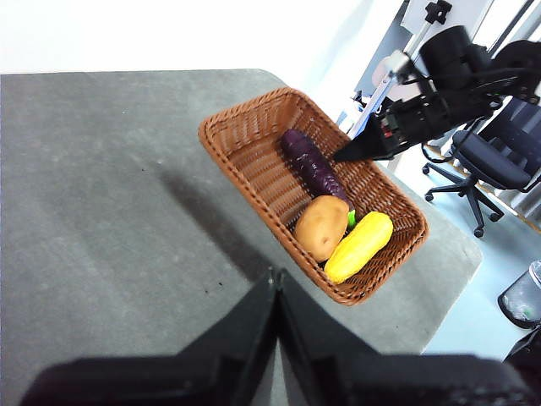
what is distance of the yellow corn located at (359, 245) to the camera
[centimeters] Digits only.
=> 51.0
Say how far the brown potato located at (321, 227) is from the basket located at (246, 144). [centimeters] Digits only.
=> 18.0
How far away from the viewer does the purple eggplant located at (312, 165) sit? [centimeters] Digits only.
=> 59.3
the depth at the spot at pixel (3, 348)? [centimeters] Digits only.
=> 36.6
Along the viewing direction, how far away is the spot at pixel (90, 296)? [centimeters] Digits only.
=> 43.8
Which is the closer of the two, the spot at pixel (79, 352) or the basket located at (246, 144)?
=> spot at pixel (79, 352)
